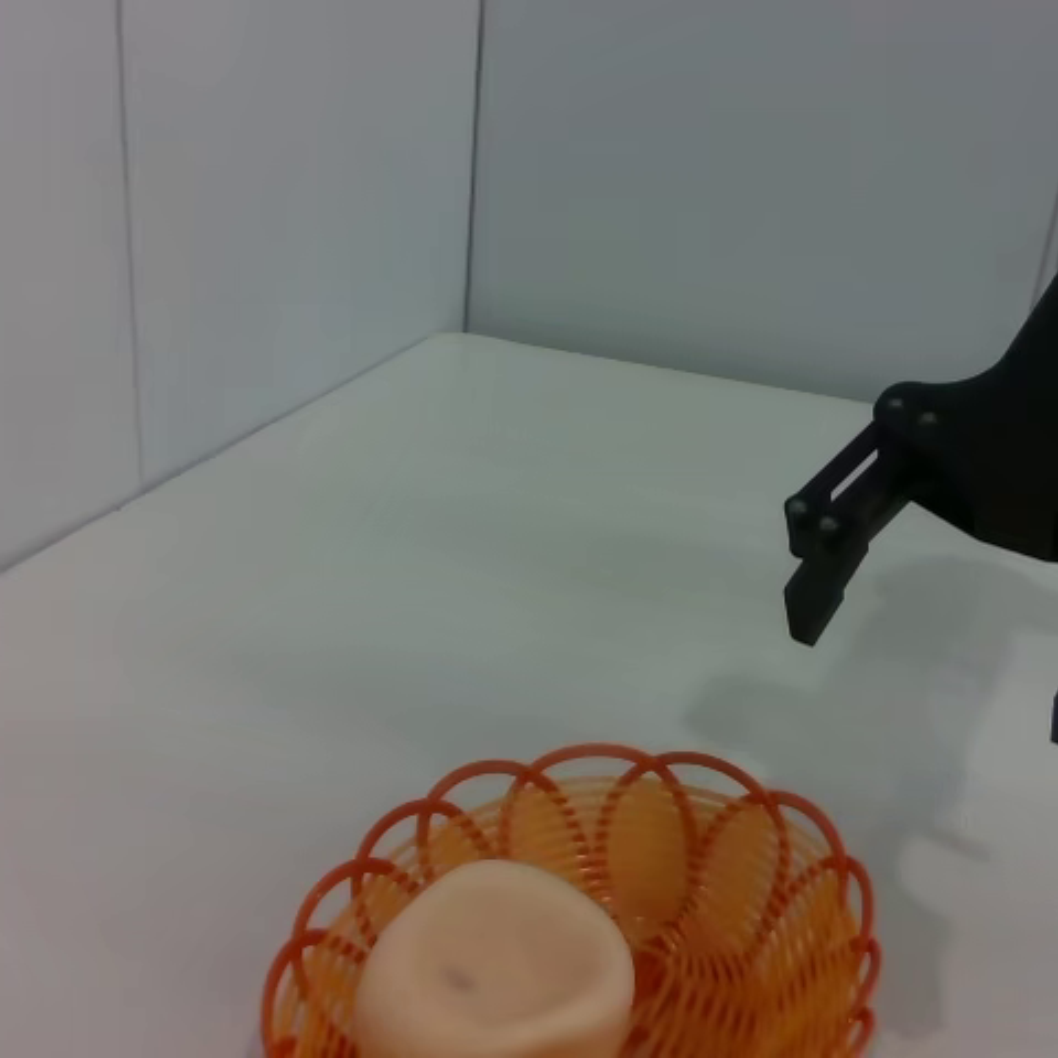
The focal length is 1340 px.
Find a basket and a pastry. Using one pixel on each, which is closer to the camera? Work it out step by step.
Basket: at (790, 926), depth ≈ 37.1 cm
Pastry: at (494, 973), depth ≈ 30.1 cm
Comparison: 30.1 < 37.1
Closer: pastry
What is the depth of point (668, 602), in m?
0.606
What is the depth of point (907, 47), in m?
0.823
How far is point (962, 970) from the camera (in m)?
0.403
